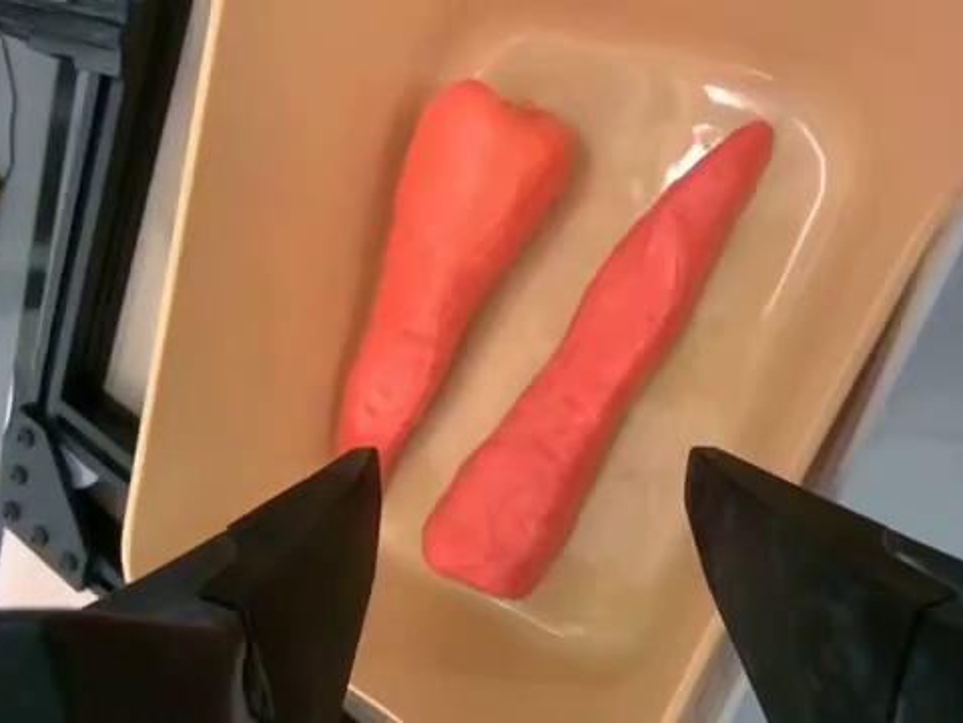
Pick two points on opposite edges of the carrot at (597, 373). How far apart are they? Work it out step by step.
True size ≈ 14.1 cm
Opposite edges: (463, 581), (760, 123)
Size in pixels = √((760 − 463)² + (581 − 123)²) = 546 px
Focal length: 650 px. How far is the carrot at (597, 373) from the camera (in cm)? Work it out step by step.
Distance = focal length × true size ÷ size in pixels = 650 × 14.1 ÷ 546 = 16.8 cm
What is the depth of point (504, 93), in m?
0.186
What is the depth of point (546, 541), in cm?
17.6
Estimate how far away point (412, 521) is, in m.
0.221
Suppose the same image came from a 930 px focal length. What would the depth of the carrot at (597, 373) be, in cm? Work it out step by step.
Distance = focal length × true size ÷ size in pixels = 930 × 14.1 ÷ 546 = 24.0 cm
